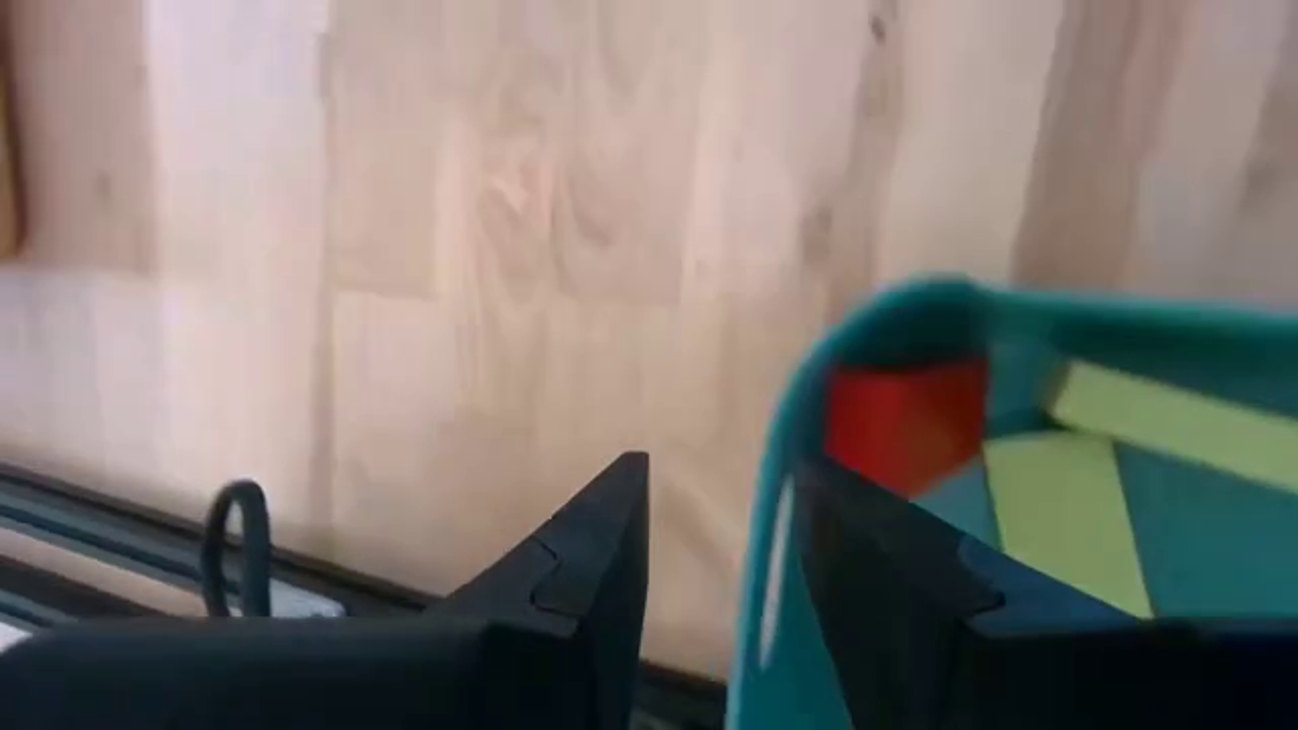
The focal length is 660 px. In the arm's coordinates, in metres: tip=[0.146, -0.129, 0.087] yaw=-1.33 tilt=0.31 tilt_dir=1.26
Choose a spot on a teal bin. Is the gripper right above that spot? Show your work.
Teal bin: at (796, 434)
Going straight down, the gripper lands at: (774, 374)
Gap right in the picture ≈ 0.011 m
Gap up in the picture ≈ 0.001 m
Picture right, in the arm's axes = (cos(yaw), sin(yaw)) = (cos(-1.33), sin(-1.33)) = (0.238, -0.971)
Picture up, in the arm's axes = (-sin(yaw), cos(yaw)) = (0.971, 0.238)
Move = gap right × picture right + gap up × picture up = 0.011 × (0.238, -0.971) + 0.001 × (0.971, 0.238) = (0.004, -0.010) m
Goal = tip + move = (0.146, -0.129) + (0.004, -0.010) = (0.150, -0.139) m
Length of the move = √(0.004² + (-0.010)²) = 0.011 m
Lined up (within 0.02 m)? 0.011 < 0.02, so yes
